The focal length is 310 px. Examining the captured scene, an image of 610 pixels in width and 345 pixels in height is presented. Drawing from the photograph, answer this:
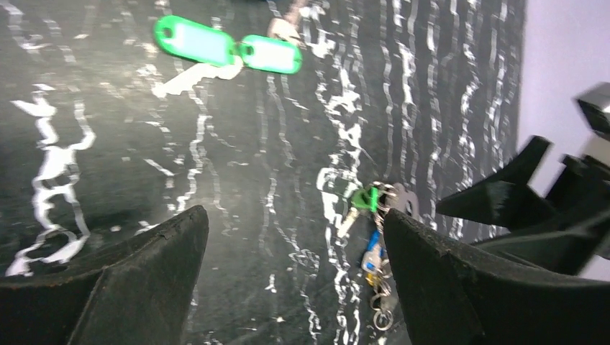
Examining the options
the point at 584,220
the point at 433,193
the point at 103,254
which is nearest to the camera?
the point at 103,254

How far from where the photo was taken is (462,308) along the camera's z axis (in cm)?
7.7

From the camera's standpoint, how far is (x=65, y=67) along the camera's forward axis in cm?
15.0

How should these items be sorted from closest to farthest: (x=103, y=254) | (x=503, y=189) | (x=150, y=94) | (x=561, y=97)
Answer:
(x=103, y=254)
(x=150, y=94)
(x=503, y=189)
(x=561, y=97)

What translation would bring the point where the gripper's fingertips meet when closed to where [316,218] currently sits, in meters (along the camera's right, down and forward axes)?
(0.017, 0.020, 0.122)

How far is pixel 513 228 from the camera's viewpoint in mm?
321

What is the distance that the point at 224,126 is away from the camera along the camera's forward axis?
207 mm

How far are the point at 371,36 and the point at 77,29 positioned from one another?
234 mm

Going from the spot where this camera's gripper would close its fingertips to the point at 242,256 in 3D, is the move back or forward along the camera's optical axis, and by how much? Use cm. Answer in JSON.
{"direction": "forward", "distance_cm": 7.7}

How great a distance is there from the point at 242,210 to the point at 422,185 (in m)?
0.253

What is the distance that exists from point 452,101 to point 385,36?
16.4cm

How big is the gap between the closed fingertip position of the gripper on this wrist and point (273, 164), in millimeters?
92

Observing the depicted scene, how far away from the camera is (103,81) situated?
0.526ft

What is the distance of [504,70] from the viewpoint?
52.3cm

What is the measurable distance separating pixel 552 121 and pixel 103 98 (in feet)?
2.397

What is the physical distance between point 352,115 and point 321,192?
78mm

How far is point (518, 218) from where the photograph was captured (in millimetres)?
316

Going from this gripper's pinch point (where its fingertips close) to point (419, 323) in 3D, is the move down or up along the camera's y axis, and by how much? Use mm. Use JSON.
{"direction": "down", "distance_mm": 32}

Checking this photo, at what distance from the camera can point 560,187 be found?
0.918 ft

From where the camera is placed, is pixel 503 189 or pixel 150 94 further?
pixel 503 189

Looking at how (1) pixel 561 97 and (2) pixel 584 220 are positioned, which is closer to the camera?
(2) pixel 584 220

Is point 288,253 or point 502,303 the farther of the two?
point 288,253

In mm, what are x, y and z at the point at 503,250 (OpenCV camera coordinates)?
(163, 60, 245)

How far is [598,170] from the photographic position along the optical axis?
243 millimetres

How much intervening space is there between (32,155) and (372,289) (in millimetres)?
313

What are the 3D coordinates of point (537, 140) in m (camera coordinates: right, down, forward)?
(0.230, -0.034, 0.296)

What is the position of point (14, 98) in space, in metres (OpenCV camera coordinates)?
(-0.129, -0.035, 0.139)
